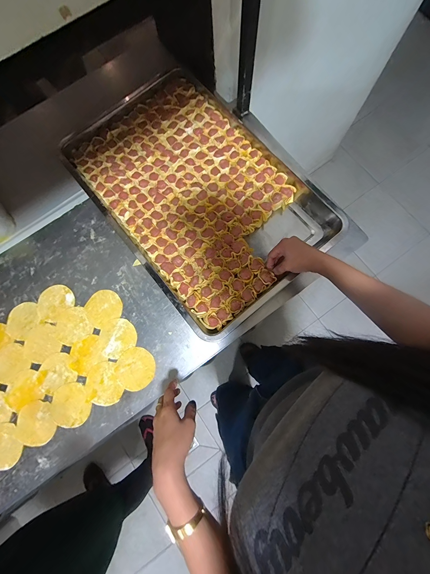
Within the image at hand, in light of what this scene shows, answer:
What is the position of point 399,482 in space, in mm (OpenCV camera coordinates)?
(117, 124, 156)

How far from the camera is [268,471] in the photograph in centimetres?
20.6

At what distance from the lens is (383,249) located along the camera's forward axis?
52.63 inches

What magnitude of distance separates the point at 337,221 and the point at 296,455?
465 millimetres

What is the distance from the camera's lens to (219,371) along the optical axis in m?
1.27

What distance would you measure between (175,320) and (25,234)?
1.374 feet

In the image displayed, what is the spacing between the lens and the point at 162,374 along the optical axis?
1.667 ft

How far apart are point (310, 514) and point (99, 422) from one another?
0.46 meters

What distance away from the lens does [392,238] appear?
1.34m

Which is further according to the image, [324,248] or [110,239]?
[110,239]

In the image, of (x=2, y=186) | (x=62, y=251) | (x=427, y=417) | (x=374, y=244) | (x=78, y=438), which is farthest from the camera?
(x=374, y=244)

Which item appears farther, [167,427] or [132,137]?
[132,137]

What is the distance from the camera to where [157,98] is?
0.62m

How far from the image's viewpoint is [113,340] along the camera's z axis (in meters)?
0.53

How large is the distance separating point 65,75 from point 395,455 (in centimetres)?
248.0

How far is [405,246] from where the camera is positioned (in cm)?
132.1

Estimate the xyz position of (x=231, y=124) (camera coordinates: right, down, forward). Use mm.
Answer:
(39, -389, 590)

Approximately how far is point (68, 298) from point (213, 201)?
0.39m

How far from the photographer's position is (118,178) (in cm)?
56.9

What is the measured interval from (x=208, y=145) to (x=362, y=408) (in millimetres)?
591

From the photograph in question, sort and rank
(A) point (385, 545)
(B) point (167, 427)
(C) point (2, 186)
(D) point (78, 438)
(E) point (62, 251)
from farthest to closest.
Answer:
(C) point (2, 186) → (E) point (62, 251) → (D) point (78, 438) → (B) point (167, 427) → (A) point (385, 545)

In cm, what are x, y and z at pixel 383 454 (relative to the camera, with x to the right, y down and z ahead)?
(11.6, 11.6, 17.0)

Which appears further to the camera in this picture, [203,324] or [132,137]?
[132,137]
